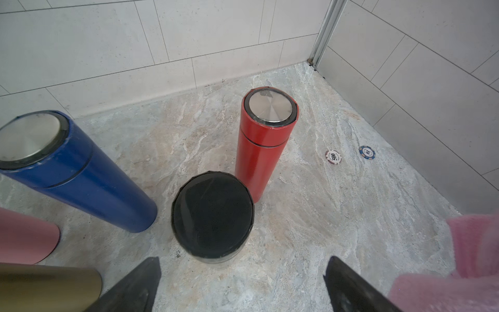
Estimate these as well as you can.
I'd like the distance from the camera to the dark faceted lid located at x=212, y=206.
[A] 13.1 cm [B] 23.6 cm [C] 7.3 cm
A
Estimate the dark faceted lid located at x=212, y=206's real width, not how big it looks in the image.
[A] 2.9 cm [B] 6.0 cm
B
